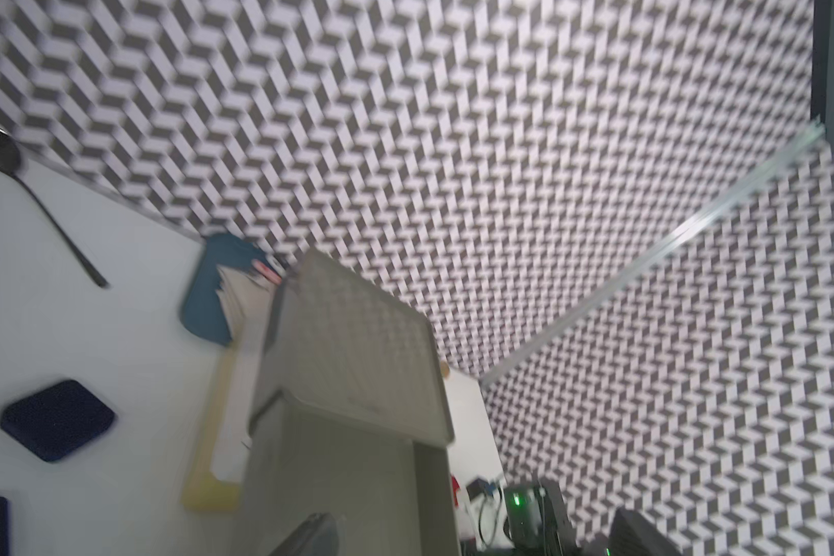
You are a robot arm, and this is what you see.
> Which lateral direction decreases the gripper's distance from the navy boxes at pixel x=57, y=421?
left
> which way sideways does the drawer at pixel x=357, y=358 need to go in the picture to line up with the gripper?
right
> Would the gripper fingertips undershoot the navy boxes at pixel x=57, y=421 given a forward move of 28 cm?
no
